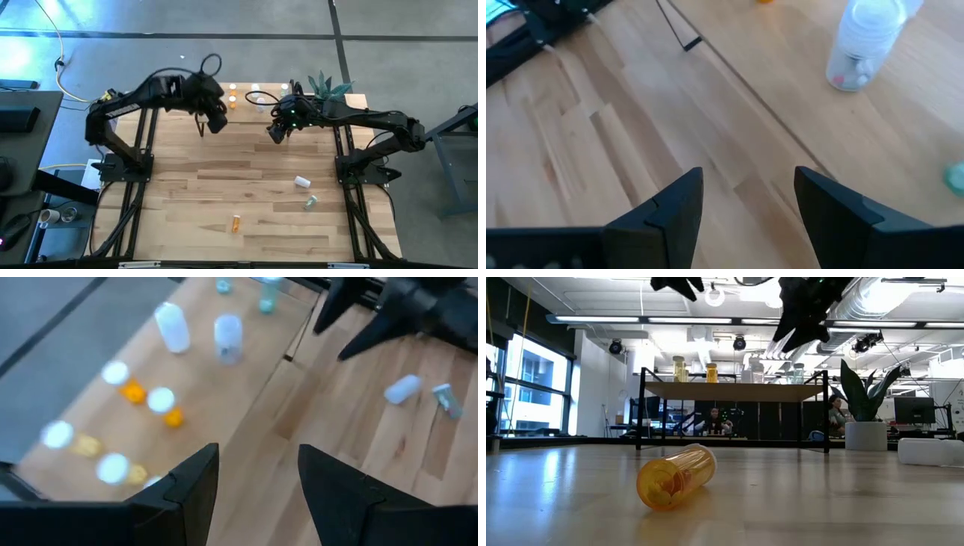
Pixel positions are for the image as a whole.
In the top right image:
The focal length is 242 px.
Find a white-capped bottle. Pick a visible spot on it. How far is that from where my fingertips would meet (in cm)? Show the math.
Where the fingertips would meet: pixel (753, 176), depth: about 10.9 cm
White-capped bottle: pixel (863, 41), depth: about 13.8 cm
Ahead = object depth - fingertip depth = 13.8 - 10.9 = 2.9 cm
Right of the fingertips: about 6.7 cm
Down from the fingertips: about -7.2 cm
Distance = sqrt(ahead^2 + right^2 + down^2) = sqrt(2.9^2 + 6.7^2 + (-7.2)^2) = 10.3 cm
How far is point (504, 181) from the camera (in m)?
0.40
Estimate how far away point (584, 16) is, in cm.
48.1
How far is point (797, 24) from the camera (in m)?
0.21
